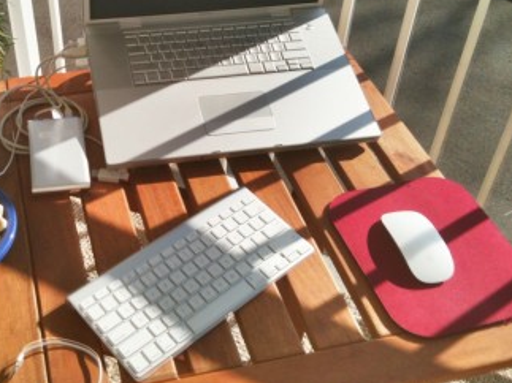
[request] What is the true length of the white keyboard at (x=189, y=280), not its size in pixels (feet)?
[reply] 0.8
[request] Does the width of the white mouse at (x=420, y=246) exceed 0.1 feet? True or false?
[reply] true
[request] How far into the scene is the white external hard drive at (x=57, y=155), counting from the camera (feet)?
[reply] 4.5
